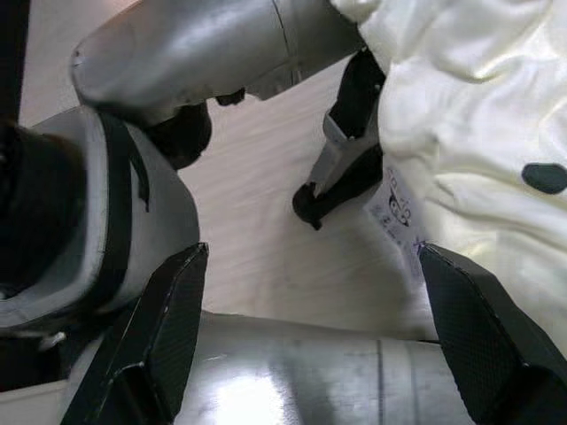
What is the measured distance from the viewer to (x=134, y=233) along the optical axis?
13.8cm

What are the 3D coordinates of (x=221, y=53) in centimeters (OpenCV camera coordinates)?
(-3.6, -8.6, 20.1)

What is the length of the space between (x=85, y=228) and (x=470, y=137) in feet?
0.52

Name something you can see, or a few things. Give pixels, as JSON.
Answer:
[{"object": "white label", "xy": [399, 207]}]

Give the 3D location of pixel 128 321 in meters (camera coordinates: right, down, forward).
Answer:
(-0.032, 0.023, 0.072)

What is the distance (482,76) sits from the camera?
0.15 meters

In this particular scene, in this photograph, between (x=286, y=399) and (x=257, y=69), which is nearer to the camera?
(x=286, y=399)

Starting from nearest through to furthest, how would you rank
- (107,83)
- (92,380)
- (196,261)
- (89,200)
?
1. (92,380)
2. (196,261)
3. (89,200)
4. (107,83)

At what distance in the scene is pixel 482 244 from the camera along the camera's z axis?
146 mm

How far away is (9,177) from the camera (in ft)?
0.37

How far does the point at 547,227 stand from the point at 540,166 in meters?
0.02

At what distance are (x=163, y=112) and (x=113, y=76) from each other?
0.03 meters

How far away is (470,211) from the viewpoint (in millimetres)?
150

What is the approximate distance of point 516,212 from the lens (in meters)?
0.13

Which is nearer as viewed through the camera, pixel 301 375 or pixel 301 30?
pixel 301 375

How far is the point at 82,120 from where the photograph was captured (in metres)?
0.15

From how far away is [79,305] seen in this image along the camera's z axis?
5.00 inches

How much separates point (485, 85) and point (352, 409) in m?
0.15
